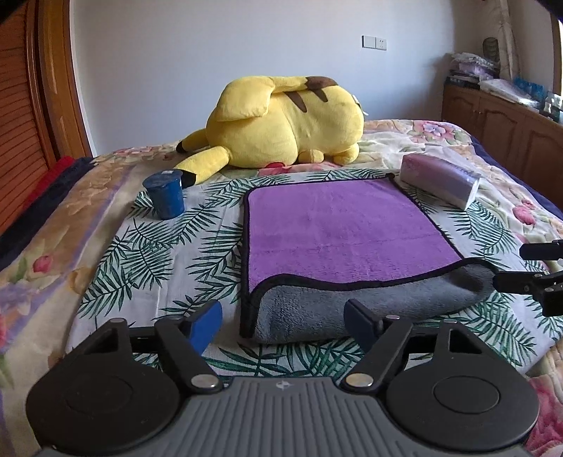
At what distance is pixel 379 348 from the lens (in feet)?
0.246

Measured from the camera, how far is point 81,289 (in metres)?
0.290

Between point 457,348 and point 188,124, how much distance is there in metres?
1.686

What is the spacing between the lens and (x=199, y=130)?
2.111ft

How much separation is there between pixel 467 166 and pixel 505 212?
0.541ft

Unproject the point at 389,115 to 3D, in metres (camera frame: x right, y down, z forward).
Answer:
(0.701, -0.857, 1.503)

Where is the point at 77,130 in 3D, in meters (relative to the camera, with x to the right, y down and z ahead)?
(-1.306, -0.717, 1.151)

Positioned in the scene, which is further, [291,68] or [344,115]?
[291,68]

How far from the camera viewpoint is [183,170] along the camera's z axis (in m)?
0.477

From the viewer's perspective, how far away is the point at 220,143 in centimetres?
52.9

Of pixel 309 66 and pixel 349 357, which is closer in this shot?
pixel 349 357

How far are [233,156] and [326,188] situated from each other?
0.736 feet

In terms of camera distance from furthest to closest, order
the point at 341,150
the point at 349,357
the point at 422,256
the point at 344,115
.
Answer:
the point at 341,150 → the point at 344,115 → the point at 422,256 → the point at 349,357

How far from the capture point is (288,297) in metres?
0.219

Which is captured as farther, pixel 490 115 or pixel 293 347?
pixel 490 115

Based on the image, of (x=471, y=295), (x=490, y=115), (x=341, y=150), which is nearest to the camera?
(x=471, y=295)

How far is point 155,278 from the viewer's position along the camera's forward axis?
0.290 m

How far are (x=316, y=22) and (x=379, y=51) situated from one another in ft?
1.414

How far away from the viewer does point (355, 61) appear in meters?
1.274

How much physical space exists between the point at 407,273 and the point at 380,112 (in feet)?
5.211

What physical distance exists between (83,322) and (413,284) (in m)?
0.379

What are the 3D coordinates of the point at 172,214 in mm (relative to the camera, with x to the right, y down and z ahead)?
(-180, -46, 395)

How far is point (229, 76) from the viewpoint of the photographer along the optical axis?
1278 millimetres
